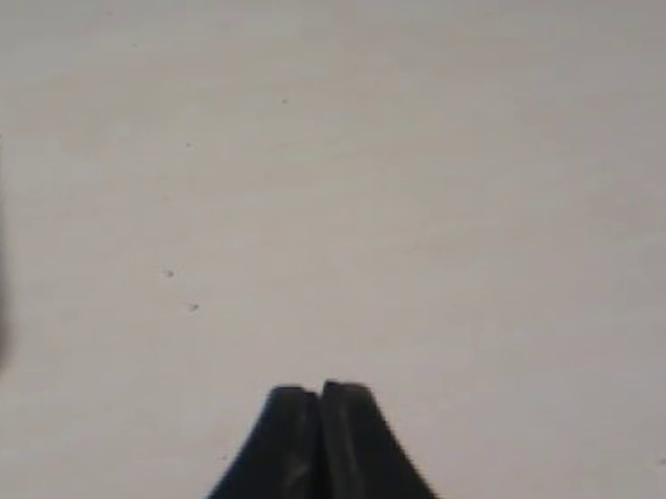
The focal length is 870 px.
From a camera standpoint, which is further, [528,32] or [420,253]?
[528,32]

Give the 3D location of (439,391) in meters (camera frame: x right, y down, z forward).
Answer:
(0.039, 0.052, 0.321)

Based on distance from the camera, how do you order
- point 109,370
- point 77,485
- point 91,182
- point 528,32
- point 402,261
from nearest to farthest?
point 77,485 < point 109,370 < point 402,261 < point 91,182 < point 528,32

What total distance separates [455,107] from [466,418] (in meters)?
0.196

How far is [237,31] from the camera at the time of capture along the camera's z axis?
522 mm

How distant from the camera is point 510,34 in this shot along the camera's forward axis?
507 mm

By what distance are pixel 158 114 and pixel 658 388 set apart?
279 mm

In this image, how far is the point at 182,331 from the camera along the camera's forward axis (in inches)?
13.63

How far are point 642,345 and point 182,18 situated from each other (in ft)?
1.121

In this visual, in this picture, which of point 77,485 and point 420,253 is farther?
point 420,253

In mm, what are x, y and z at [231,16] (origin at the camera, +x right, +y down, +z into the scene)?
(-63, -144, 535)

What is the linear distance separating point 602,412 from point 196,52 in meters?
0.313

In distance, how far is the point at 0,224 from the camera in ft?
1.303

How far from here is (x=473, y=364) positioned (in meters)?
0.329

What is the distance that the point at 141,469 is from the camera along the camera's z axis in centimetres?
30.1

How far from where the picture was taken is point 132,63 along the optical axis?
0.498m

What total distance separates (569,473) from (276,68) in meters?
0.285

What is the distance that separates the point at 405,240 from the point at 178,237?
0.100m

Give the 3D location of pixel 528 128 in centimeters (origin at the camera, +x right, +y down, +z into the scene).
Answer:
(9.8, -6.1, 43.9)

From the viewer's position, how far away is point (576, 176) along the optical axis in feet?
1.343

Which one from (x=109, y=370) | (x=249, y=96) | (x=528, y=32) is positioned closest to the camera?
(x=109, y=370)

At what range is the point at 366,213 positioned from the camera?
39.4 centimetres

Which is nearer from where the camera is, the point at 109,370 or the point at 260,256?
the point at 109,370
